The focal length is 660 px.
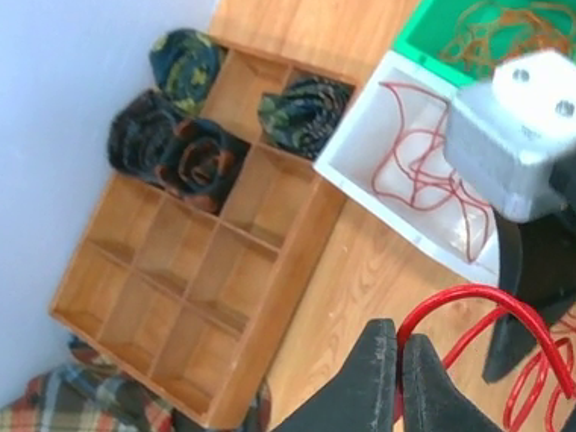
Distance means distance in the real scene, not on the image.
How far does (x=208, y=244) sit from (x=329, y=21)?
0.27 m

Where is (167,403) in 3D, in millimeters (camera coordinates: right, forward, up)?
(-119, 678, -190)

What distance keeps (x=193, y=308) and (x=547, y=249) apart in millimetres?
446

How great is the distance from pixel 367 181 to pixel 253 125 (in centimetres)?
16.8

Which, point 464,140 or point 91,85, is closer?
point 464,140

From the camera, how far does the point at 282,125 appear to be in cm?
61.5

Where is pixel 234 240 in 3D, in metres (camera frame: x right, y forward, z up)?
(-0.050, 0.667, -0.025)

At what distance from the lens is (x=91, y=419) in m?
0.69

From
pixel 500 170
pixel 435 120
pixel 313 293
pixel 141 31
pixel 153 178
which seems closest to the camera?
pixel 500 170

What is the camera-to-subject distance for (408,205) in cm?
59.2

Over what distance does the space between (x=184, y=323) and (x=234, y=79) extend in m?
0.26

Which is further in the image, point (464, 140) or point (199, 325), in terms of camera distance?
point (199, 325)

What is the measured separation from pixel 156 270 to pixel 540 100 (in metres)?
0.59

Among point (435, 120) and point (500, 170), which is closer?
point (500, 170)

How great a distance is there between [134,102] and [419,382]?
671 millimetres

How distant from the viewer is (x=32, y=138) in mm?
701

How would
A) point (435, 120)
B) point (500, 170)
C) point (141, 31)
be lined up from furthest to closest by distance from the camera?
point (141, 31) > point (435, 120) > point (500, 170)

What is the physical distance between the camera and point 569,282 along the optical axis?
279 millimetres

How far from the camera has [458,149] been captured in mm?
198

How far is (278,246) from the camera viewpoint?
0.66 metres

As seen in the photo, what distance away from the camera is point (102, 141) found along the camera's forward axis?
75.6cm

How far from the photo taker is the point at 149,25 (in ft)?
2.48

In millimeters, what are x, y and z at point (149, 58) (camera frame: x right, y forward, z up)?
(-146, 759, 170)
